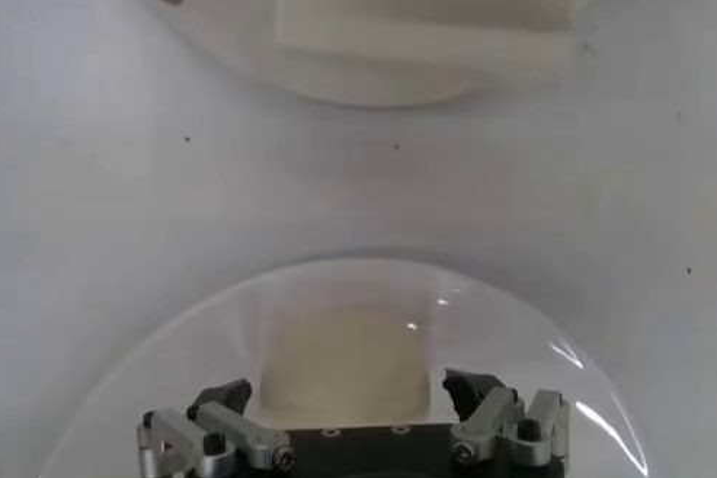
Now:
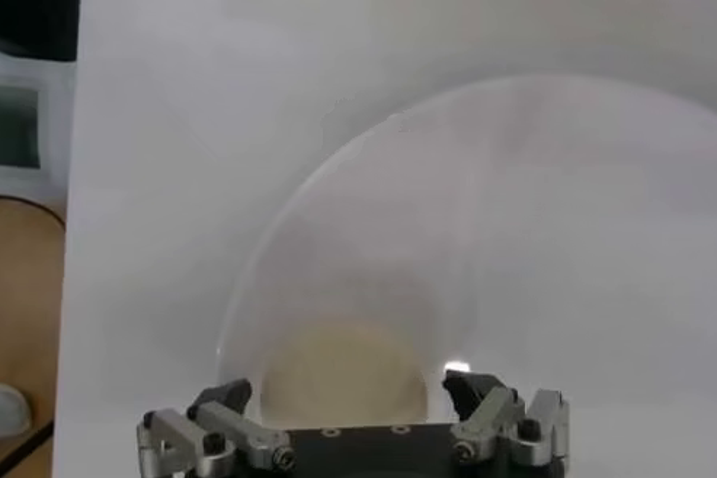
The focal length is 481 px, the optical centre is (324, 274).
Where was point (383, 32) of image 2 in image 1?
[166, 221]
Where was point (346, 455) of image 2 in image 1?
on the gripper
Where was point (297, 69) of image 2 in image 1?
[80, 265]
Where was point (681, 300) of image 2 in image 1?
hidden
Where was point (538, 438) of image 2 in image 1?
on the gripper
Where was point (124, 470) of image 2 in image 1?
out of view
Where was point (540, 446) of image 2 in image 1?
on the gripper
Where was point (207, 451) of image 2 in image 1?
on the gripper
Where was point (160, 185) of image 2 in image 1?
out of view
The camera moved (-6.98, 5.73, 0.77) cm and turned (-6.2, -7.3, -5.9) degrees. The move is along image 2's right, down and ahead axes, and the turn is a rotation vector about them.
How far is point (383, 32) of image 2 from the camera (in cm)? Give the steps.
Same point in image 1: (166, 221)
Lens distortion: small
Without the rotation = (166, 221) rotated by (6.2, 7.3, 5.9) degrees = (238, 157)
Disparity in x = 238 − 383 = -145 px
Pixels from centre = 238 − 324 = -86 px
Depth = (focal length × move right − pixels from centre × move ahead) / disparity = (481 × (-6.98) − (-86) × 0.77) / (-145) = (-3357.38 − (-66.22)) / (-145) = -3291.16 / (-145) = 22.7 cm
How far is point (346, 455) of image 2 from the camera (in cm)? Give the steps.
Same point in image 1: it moves with the camera, so can't triangulate
Estimated depth ≈ 14.6 cm
